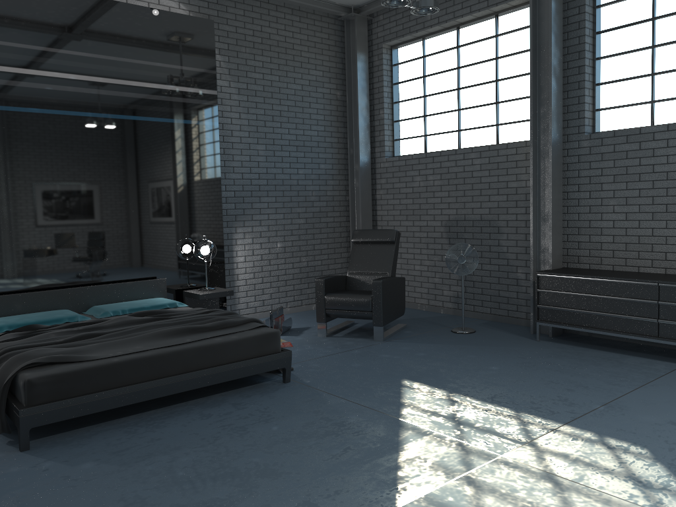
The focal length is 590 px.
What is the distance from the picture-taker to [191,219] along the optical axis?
652 cm

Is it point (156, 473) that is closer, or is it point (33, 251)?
point (156, 473)

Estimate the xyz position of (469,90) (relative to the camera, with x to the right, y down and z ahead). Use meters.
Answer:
(1.57, -1.95, 7.01)

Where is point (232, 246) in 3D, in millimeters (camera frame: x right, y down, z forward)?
(-1265, -83, 7035)

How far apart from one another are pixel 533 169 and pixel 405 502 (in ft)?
13.5

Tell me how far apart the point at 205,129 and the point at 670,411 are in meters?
5.19

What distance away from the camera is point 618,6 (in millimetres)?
5608

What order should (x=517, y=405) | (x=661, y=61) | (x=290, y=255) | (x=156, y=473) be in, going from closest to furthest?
(x=156, y=473) < (x=517, y=405) < (x=661, y=61) < (x=290, y=255)

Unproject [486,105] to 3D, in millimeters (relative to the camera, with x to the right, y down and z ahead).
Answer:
(1732, -1725, 6813)

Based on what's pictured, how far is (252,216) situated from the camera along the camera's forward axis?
719 cm

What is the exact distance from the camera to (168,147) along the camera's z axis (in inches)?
248

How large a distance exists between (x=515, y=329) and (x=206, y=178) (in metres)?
3.79

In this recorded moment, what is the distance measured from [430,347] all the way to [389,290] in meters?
0.76

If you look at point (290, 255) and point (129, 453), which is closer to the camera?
point (129, 453)

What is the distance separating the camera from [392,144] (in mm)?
7976

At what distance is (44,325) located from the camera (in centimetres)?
469

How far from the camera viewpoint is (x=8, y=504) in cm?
279

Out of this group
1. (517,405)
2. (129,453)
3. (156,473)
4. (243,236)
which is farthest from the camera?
(243,236)

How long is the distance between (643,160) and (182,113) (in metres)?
4.66

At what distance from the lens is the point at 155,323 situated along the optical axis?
4546mm

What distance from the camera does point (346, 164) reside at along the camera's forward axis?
8.13 m

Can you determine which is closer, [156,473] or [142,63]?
[156,473]

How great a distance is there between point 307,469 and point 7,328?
10.3ft
